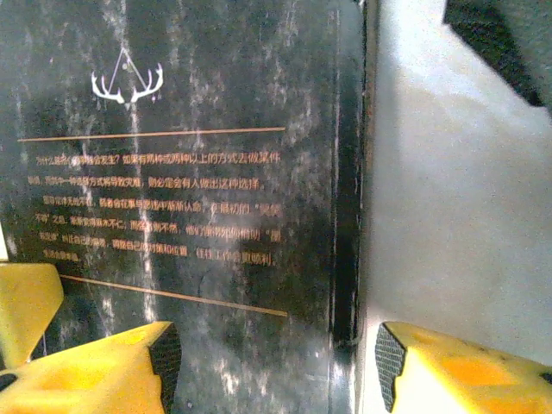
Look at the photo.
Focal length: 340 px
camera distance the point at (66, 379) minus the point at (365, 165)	-0.030 m.
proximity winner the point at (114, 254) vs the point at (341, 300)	The point at (341, 300).
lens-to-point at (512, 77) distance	0.085 m.
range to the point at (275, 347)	0.117 m.
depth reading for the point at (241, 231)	0.116 m.
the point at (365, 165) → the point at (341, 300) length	0.042 m.
